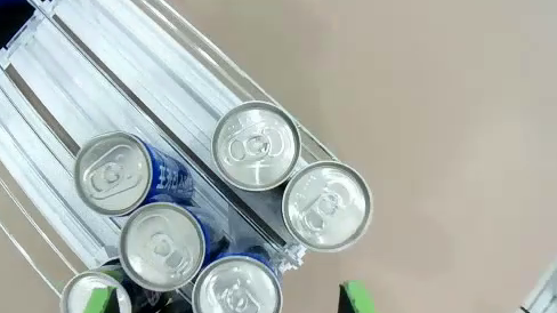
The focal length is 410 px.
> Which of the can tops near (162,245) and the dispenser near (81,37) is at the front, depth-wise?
Closer: the can tops
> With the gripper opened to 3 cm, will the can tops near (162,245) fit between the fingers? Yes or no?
No.
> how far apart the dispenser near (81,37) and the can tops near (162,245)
Looks like 26.8 cm.
